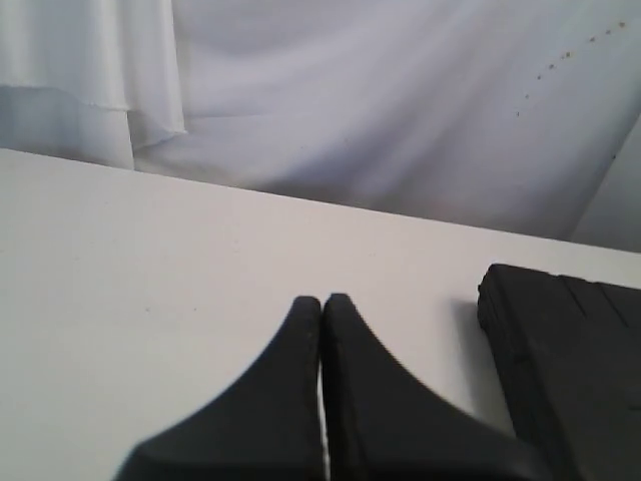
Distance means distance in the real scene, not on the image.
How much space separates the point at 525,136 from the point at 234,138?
0.494 metres

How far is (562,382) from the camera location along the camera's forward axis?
0.365 metres

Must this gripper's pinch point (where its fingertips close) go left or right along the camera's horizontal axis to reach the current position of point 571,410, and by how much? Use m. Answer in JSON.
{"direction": "right", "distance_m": 0.171}

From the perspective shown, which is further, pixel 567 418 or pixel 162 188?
pixel 162 188

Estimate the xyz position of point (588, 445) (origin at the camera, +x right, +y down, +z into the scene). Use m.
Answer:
(0.172, 0.144, 0.317)

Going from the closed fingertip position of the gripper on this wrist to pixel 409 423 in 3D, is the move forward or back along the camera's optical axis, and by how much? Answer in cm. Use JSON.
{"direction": "back", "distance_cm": 5.6}

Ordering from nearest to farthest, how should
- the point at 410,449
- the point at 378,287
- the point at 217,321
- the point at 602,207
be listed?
the point at 410,449, the point at 217,321, the point at 378,287, the point at 602,207

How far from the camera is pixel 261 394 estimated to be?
0.237 feet

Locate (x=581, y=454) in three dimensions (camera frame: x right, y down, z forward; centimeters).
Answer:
(16.4, 14.7, 31.0)

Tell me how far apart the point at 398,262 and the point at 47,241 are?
39.4cm

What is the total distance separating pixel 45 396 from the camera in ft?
1.191

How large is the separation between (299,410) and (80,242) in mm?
541

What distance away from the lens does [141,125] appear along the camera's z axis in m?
0.837

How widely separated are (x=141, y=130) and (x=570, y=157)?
73.5cm

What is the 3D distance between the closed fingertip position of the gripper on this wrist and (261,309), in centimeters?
37.3

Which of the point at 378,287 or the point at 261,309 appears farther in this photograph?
the point at 378,287

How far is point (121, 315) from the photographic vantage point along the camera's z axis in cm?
44.9

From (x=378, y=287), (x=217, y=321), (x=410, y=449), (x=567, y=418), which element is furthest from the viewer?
(x=378, y=287)

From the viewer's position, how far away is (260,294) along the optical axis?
504 millimetres

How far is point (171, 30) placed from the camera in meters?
0.754

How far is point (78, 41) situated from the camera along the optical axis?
28.91 inches

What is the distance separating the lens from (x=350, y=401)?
71mm

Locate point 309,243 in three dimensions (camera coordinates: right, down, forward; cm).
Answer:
(-1.1, 3.1, 60.9)

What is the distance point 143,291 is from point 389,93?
1.677ft

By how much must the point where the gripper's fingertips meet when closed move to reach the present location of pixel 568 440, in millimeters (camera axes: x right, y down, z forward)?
(158, 110, 199)

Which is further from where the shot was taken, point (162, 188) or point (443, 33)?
point (443, 33)

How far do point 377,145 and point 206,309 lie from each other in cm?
47.4
